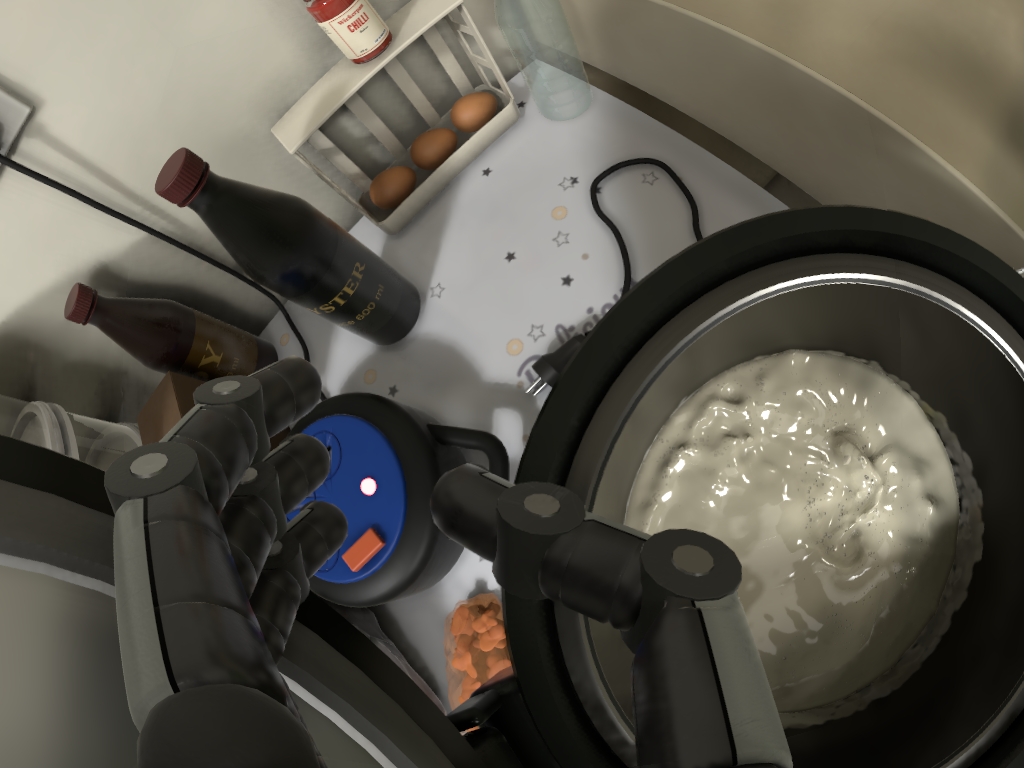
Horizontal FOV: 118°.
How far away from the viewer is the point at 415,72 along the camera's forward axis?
442mm

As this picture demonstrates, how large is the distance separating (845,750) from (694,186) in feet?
1.433

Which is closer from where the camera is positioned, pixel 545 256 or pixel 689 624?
pixel 689 624

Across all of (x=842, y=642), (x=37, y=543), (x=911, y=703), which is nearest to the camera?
(x=37, y=543)

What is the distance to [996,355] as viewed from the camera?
0.143 metres

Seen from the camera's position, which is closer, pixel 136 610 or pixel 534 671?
pixel 136 610

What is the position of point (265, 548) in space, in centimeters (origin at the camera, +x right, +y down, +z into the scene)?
(-5.4, 3.6, 9.5)

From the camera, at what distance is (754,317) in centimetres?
19.9

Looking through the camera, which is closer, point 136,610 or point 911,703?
point 136,610

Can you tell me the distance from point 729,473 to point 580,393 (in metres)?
0.128

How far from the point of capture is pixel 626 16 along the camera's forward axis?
33.4 centimetres

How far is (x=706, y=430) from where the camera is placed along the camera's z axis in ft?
0.869

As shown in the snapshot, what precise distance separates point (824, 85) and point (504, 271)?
31.3 cm

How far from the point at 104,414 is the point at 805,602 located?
2.312ft

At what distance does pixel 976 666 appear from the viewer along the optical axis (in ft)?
0.443

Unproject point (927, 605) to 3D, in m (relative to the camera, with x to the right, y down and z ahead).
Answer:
(0.247, 0.131, 0.200)

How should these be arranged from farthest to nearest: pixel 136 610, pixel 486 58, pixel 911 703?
1. pixel 486 58
2. pixel 911 703
3. pixel 136 610

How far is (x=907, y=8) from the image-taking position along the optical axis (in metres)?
0.217

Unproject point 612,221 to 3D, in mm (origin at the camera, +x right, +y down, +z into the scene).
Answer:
(91, -146, 425)

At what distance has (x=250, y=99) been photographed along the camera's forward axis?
1.157 feet

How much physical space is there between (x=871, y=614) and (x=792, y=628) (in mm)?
50

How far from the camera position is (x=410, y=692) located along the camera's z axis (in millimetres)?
134

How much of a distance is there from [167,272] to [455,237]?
305 mm
